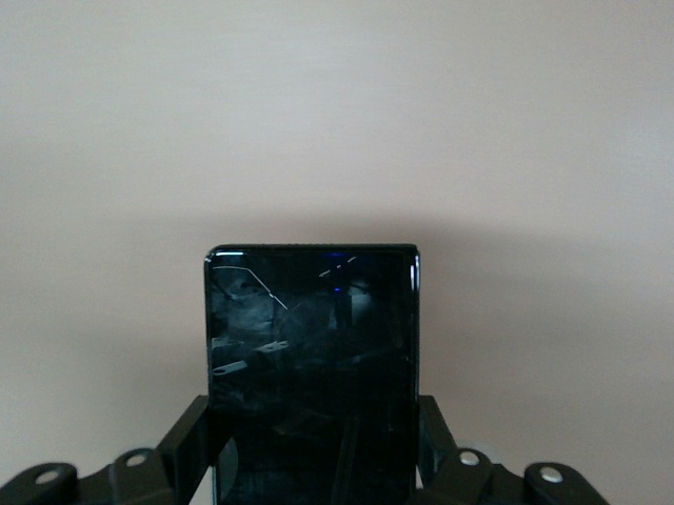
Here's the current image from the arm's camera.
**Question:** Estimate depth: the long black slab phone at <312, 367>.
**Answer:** Roughly 5.1 inches

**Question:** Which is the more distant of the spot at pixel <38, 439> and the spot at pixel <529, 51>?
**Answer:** The spot at pixel <38, 439>

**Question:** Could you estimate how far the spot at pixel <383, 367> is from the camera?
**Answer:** Roughly 5.1 inches

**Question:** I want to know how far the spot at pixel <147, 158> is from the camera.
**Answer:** Roughly 8.9 inches

